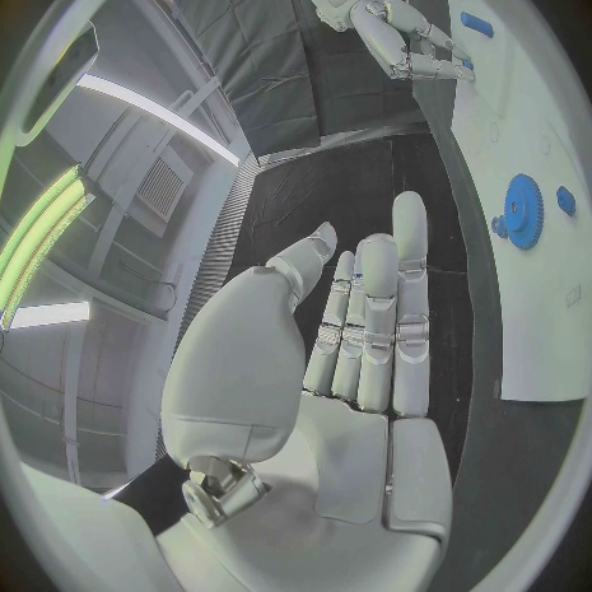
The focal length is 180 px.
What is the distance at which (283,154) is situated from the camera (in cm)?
128.9

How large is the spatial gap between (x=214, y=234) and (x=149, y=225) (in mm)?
769

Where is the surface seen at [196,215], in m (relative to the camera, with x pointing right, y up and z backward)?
(-1.025, 0.663, -1.554)

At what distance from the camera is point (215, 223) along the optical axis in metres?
1.394

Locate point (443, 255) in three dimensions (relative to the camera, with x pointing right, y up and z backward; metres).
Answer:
(0.620, 0.137, -0.566)

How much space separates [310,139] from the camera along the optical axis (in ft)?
3.488

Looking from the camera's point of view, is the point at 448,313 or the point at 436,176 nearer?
the point at 448,313

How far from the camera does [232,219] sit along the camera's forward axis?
1283 millimetres

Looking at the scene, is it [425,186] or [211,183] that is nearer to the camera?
[425,186]

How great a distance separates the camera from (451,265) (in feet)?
1.779

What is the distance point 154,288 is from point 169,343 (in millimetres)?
662

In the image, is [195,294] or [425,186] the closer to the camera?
[425,186]

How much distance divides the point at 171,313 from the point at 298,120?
5.042 feet

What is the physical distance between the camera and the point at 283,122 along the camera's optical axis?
3.219 feet

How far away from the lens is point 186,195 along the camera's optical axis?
1.594 m

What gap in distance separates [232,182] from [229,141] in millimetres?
1191

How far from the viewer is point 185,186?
1551 millimetres

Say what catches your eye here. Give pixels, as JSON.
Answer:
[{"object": "gear", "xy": [523, 211]}]
